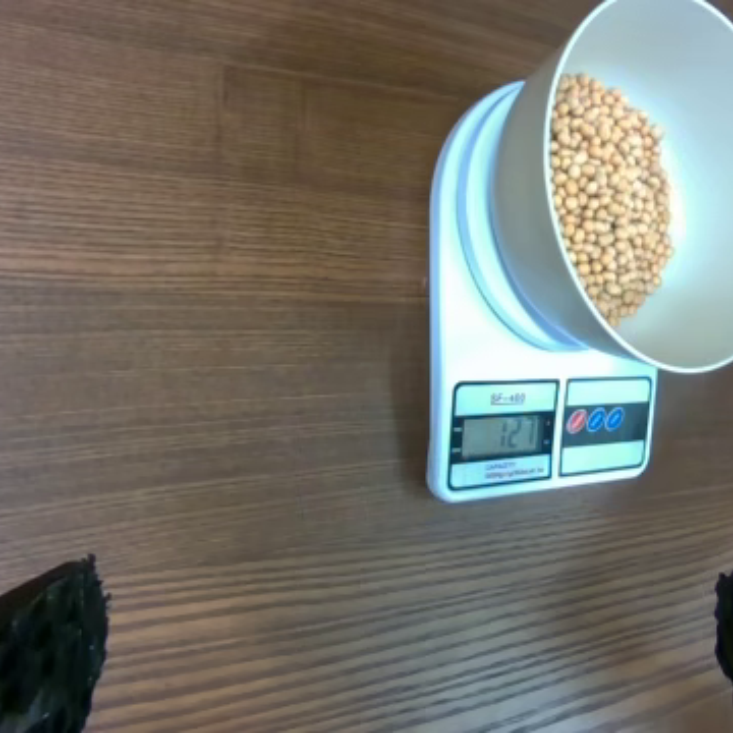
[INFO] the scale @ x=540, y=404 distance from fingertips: 26.3 centimeters
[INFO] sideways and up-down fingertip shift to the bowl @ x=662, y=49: Right 11.4 centimeters and up 7.1 centimeters
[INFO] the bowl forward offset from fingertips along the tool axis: 28.1 centimeters
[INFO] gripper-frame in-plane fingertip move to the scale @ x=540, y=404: Right 6.0 centimeters and down 9.9 centimeters
